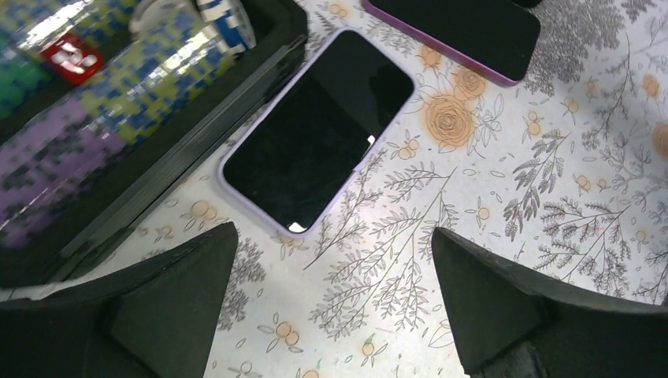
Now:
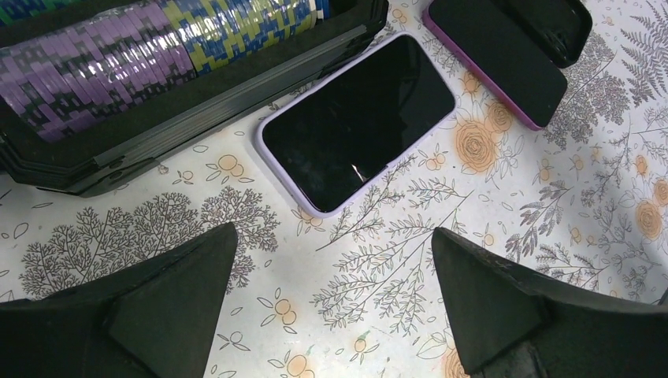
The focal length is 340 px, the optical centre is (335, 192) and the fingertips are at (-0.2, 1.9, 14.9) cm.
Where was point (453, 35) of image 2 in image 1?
[397, 13]
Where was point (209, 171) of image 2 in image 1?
[185, 221]
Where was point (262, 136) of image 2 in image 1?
[224, 176]
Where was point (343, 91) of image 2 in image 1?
[293, 108]
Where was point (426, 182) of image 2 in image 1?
[402, 173]
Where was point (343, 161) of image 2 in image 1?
[308, 177]
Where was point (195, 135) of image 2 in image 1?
[160, 192]
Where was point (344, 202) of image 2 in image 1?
[319, 217]
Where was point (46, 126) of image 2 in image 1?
[10, 237]
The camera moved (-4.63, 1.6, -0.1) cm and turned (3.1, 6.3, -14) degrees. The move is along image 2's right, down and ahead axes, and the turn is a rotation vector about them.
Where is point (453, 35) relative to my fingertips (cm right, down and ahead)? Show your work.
In image 1: (397, 13)
Lens distortion: small
With the camera's turn undone = (397, 13) rotated by (-3.1, -6.3, 14) degrees = (395, 54)
Disparity in x = 395 − 453 = -58 px
Pixels from centre = 395 − 335 = 60 px
Depth = (focal length × move right − pixels from centre × move ahead) / disparity = (340 × (-4.63) − 60 × (-0.1)) / (-58) = (-1574.2 − (-6)) / (-58) = -1568.2 / (-58) = 27.0 cm
Right of the camera = (x − centre x) × depth / focal length = (453 − 335) × 27.0 / 340 = 9.4 cm
Down from the camera = (y − centre y) × depth / focal length = (35 − 192) × 27.0 / 340 = -12.5 cm
Offset = (right, down, depth) − fingertips = (9.4, -12.5, 27.0) − (-0.2, 1.9, 14.9) = (9.6, -14.4, 12.1) cm
Is that point where the fingertips would close? no
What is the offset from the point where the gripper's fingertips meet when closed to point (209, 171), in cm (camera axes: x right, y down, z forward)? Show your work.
In image 1: (185, 221)
Lens distortion: small
With the camera's turn undone = (185, 221) rotated by (-3.1, -6.3, 14) degrees = (133, 197)
Disparity in x = 133 − 209 = -76 px
Pixels from centre = 133 − 335 = -202 px
Depth = (focal length × move right − pixels from centre × move ahead) / disparity = (340 × (-4.63) − (-202) × (-0.1)) / (-76) = (-1574.2 − 20.2) / (-76) = -1594.4 / (-76) = 21.0 cm
Right of the camera = (x − centre x) × depth / focal length = (209 − 335) × 21.0 / 340 = -7.8 cm
Down from the camera = (y − centre y) × depth / focal length = (171 − 192) × 21.0 / 340 = -1.3 cm
Offset = (right, down, depth) − fingertips = (-7.8, -1.3, 21.0) − (-0.2, 1.9, 14.9) = (-7.6, -3.2, 6.1) cm
Is that point where the fingertips would close? no
